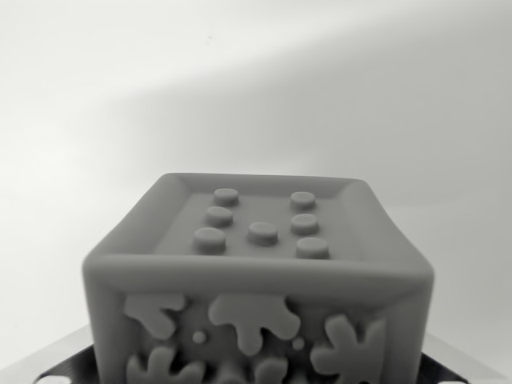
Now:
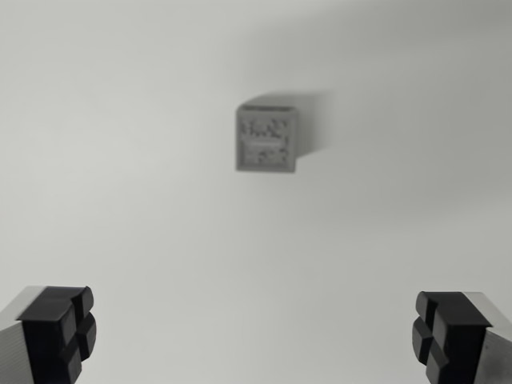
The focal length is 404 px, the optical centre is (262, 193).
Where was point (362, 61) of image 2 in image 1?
out of view
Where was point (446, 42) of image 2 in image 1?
out of view
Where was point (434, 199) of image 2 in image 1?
out of view
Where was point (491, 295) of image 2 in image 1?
out of view
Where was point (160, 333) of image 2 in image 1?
out of view
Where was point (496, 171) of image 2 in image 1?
out of view
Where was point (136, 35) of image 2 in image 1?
out of view
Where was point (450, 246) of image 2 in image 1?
out of view
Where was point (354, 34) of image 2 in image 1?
out of view
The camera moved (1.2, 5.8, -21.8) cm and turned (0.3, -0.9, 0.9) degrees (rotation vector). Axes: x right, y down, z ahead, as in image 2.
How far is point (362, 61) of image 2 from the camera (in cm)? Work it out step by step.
Match in image 1: out of view, so can't triangulate
Estimated depth ≈ 38.4 cm
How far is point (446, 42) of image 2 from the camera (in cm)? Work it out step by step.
Match in image 1: out of view, so can't triangulate
Estimated depth ≈ 37.8 cm
